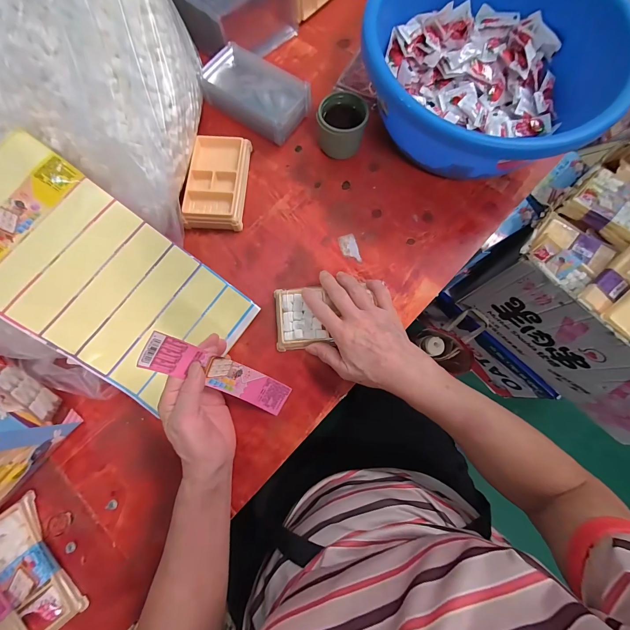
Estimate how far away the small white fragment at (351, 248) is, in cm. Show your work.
Edge pixels: (350, 233), (360, 262)
True span ≈ 4.2 cm
Apparent span = √((360 - 350)² + (262 - 233)²) = 31 px
Focal length ≈ 300 px
Depth = focal length × true span / apparent span = 300 × 4.2 / 31 = 40.6 cm
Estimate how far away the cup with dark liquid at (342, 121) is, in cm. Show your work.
Edge pixels: (342, 91), (342, 159)
True span ≈ 9.6 cm
Apparent span = 159 - 91 = 68 px
Depth = focal length × true span / apparent span = 300 × 9.6 / 68 = 42.4 cm
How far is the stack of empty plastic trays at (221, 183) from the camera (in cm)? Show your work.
Edge pixels: (222, 136), (210, 228)
True span ≈ 13.2 cm
Apparent span = √((222 - 210)² + (228 - 136)²) = 93 px
Depth = focal length × true span / apparent span = 300 × 13.2 / 93 = 42.6 cm
